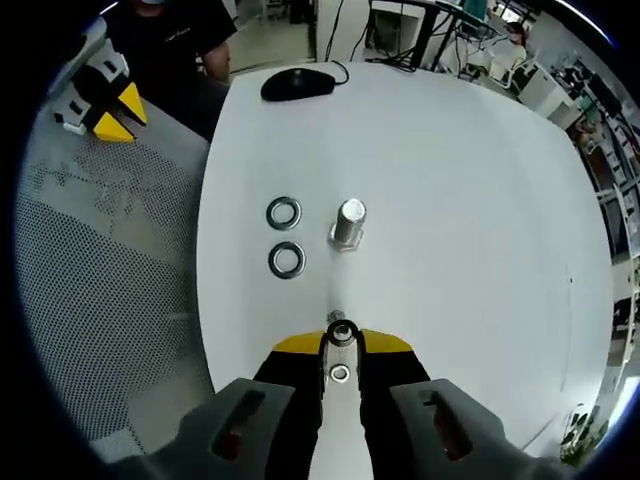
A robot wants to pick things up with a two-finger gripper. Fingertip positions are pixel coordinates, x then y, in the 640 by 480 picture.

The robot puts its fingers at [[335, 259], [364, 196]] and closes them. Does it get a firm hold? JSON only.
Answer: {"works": true}

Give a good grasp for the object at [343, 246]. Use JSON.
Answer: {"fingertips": [[312, 209], [386, 241]]}

